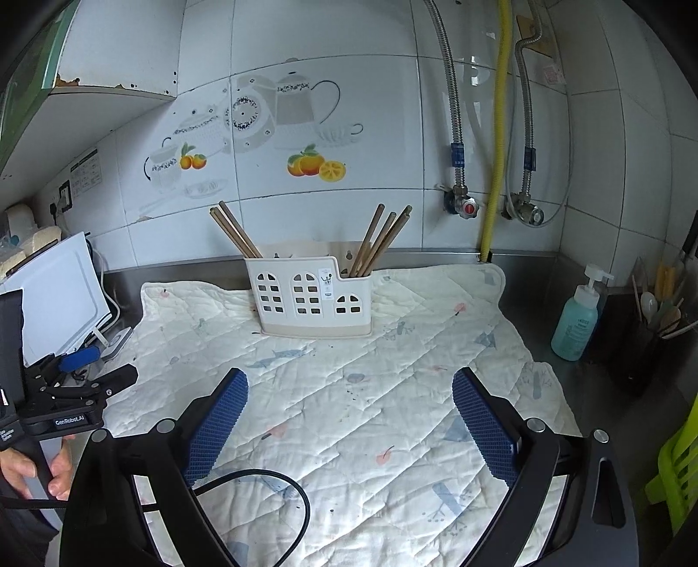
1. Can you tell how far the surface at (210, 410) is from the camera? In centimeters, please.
about 7.8 cm
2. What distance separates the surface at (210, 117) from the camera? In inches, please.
about 14.4 in
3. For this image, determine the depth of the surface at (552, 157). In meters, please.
about 0.361 m
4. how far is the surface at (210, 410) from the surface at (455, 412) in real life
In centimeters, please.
about 28.9 cm
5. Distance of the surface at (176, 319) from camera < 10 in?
no
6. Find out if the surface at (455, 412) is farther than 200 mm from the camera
yes
